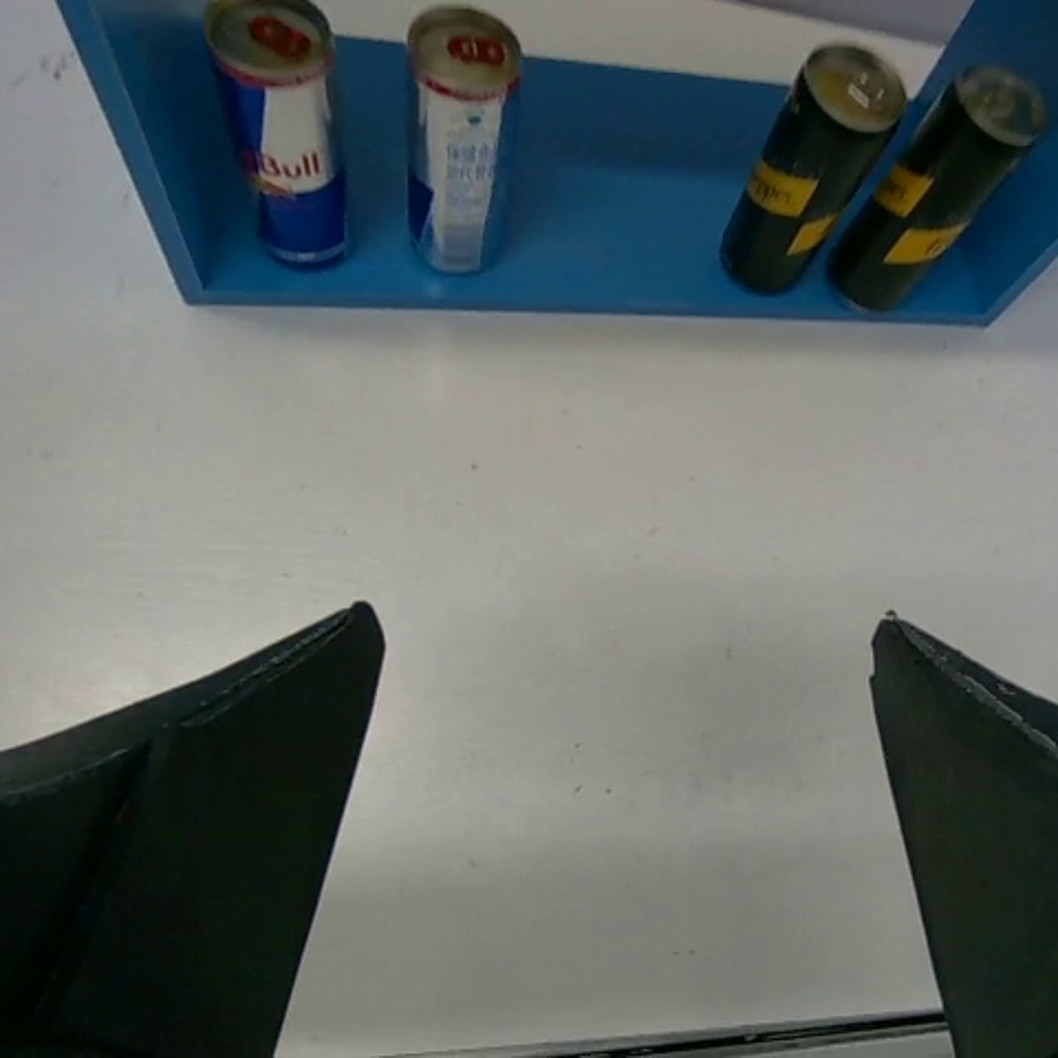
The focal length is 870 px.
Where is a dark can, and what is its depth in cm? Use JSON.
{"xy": [845, 104], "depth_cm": 41.9}
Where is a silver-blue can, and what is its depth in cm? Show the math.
Location: (463, 54)
Endpoints: (411, 139), (514, 139)
Size in pixels = 514 - 411 = 103 px
Actual size: about 5.0 cm
Depth = focal length * actual size / size in pixels = 870 * 5.0 / 103 = 42.2 cm
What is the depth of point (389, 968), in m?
0.378
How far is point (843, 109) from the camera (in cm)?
41.8
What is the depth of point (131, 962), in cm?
8.1
